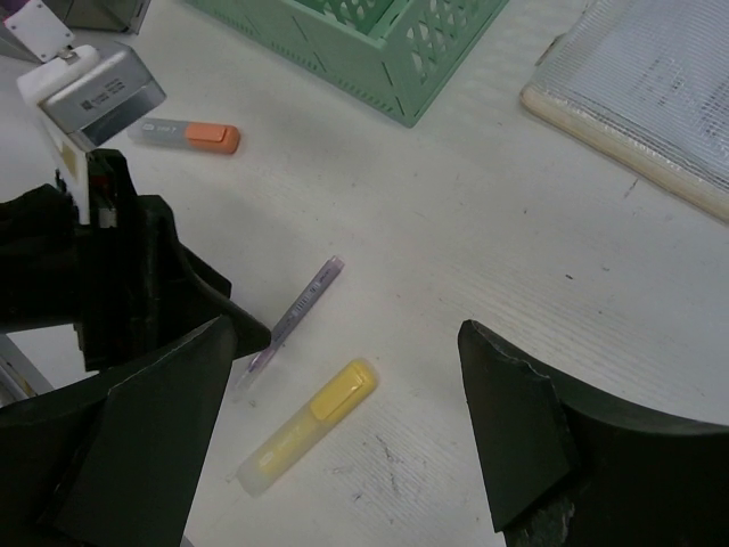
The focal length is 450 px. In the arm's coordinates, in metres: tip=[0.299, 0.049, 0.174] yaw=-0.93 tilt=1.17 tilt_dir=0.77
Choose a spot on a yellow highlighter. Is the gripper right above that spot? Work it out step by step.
Yellow highlighter: pixel (355, 382)
Going straight down, the gripper lands at: (423, 365)
Offset right in the image ≈ -0.043 m
Offset up in the image ≈ -0.012 m
Image right, in the arm's axes = (cos(yaw), sin(yaw)) = (cos(-0.93), sin(-0.93)) = (0.598, -0.802)
Image up, in the arm's axes = (-sin(yaw), cos(yaw)) = (0.802, 0.598)
Move = offset right · image right + offset up · image up = -0.043 · (0.598, -0.802) + (-0.012) · (0.802, 0.598) = (-0.035, 0.027) m
Target = tip + move = (0.299, 0.049) + (-0.035, 0.027) = (0.264, 0.076) m
Distance to move = √((-0.035)² + 0.027²) = 0.044 m
Lined up (within 0.02 m)? 0.044 ≥ 0.02, so no
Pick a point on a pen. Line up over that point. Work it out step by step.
Pen: pixel (333, 267)
Going straight down, the gripper lands at: (423, 365)
Offset right in the image ≈ -0.064 m
Offset up in the image ≈ 0.070 m
Image right, in the arm's axes = (cos(yaw), sin(yaw)) = (cos(-0.93), sin(-0.93)) = (0.598, -0.802)
Image up, in the arm's axes = (-sin(yaw), cos(yaw)) = (0.802, 0.598)
Move = offset right · image right + offset up · image up = -0.064 · (0.598, -0.802) + 0.070 · (0.802, 0.598) = (0.018, 0.093) m
Target = tip + move = (0.299, 0.049) + (0.018, 0.093) = (0.317, 0.142) m
Distance to move = √(0.018² + 0.093²) = 0.095 m
Lined up already (within 0.02 m)? 0.095 ≥ 0.02, so no
